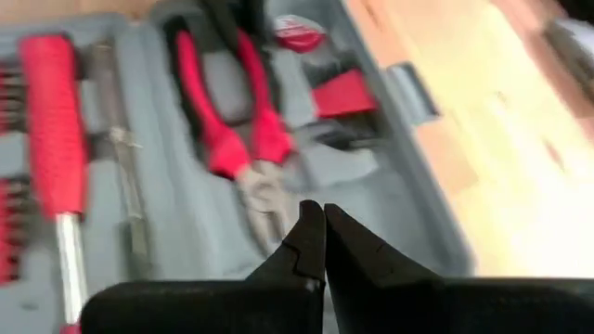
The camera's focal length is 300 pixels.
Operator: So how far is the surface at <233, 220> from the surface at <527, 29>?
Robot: It comes to 27.0 centimetres.
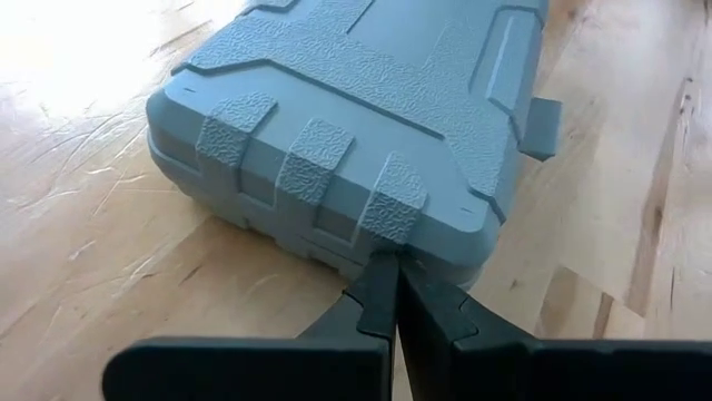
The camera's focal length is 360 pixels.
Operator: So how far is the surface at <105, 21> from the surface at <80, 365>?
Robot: It comes to 18.5 centimetres.
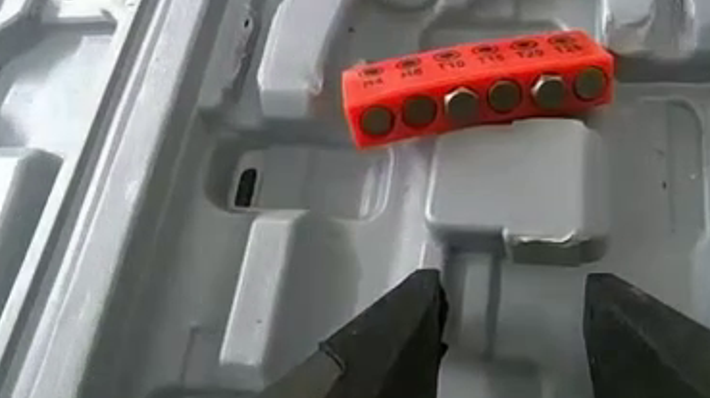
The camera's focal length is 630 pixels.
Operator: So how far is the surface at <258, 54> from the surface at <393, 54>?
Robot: It comes to 2.7 centimetres.
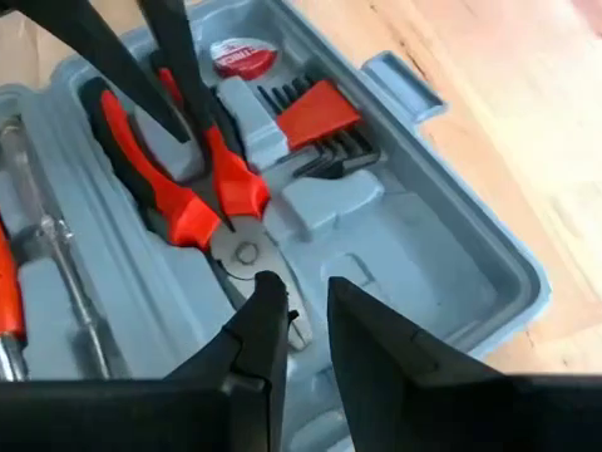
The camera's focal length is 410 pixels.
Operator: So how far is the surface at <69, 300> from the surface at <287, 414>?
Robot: It comes to 9.0 centimetres.
